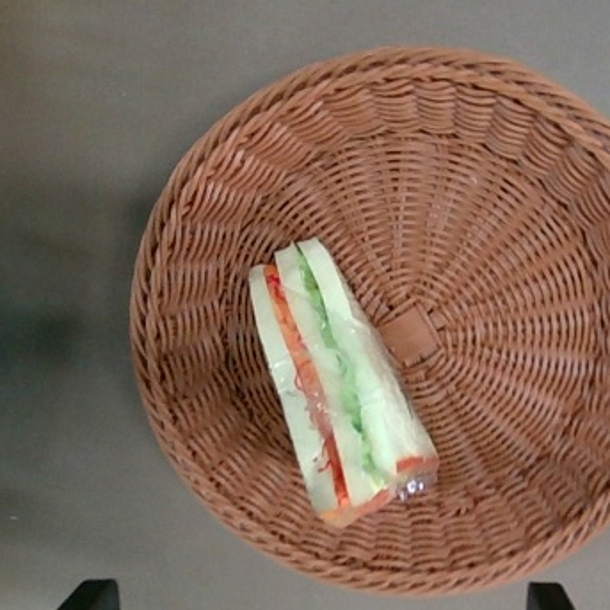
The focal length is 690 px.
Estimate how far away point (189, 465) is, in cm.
38.4
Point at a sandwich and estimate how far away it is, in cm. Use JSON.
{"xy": [365, 450], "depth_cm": 31.0}
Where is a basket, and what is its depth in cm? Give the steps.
Pixel: (500, 228)
Edge pixels: (415, 48), (415, 593)
Size in pixels = 593 - 48 = 545 px
Real size: about 29.0 cm
Distance from the camera = focal length * real size / size in pixels = 690 * 29.0 / 545 = 36.7 cm
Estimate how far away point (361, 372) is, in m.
0.327
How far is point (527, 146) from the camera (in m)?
0.349
